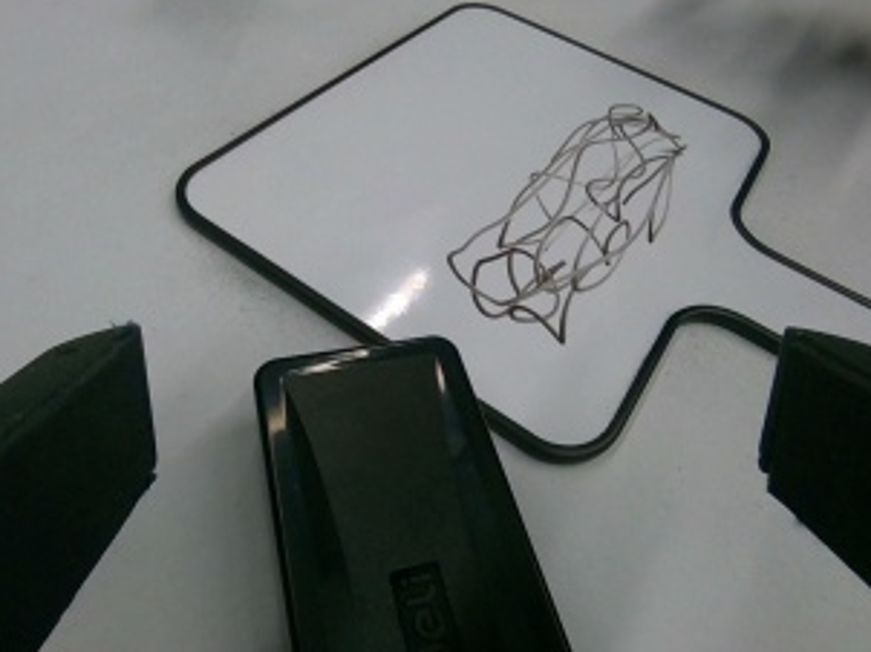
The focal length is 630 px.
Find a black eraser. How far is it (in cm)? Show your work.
Pixel: (396, 512)
Endpoints: (274, 525), (511, 491)
Apparent size = sqrt((511 - 274)**2 + (525 - 491)**2) = 239 px
Physical size ~ 4.9 cm
Distance = focal length * physical size / apparent size = 630 * 4.9 / 239 = 12.9 cm
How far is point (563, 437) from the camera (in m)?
0.169
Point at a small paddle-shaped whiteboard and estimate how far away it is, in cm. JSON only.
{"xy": [439, 148], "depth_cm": 24.1}
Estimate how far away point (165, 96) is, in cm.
24.8
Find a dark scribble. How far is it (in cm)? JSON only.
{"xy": [569, 220], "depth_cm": 22.4}
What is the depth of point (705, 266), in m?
0.217
